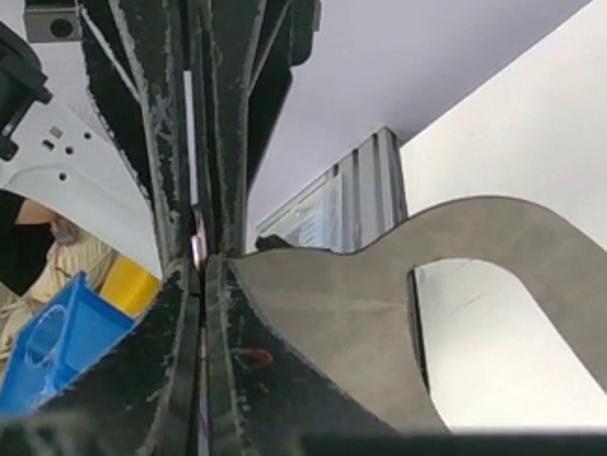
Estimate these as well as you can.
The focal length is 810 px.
0.2m — is pixel <217, 256> closer than that to the camera? (yes/no) Answer: yes
Determine whether pixel <585, 423> is positioned at a distance of less than 1.1m from the camera. (yes/no) Answer: yes
does the camera sit more than 0.3m from pixel <253, 318>
(yes/no) Answer: no
am i right that pixel <202, 163> is further from camera than pixel <126, 150>
(yes/no) Answer: no
camera to pixel <195, 70> distance pls
(in metres) Just the number. Answer: 0.16
Please report the distance between the lens and pixel <127, 120>. (in metres) Just the number. Answer: 0.19
From pixel <253, 318>, how far is pixel <195, 70>? (in metres) Just the number. Answer: 0.06
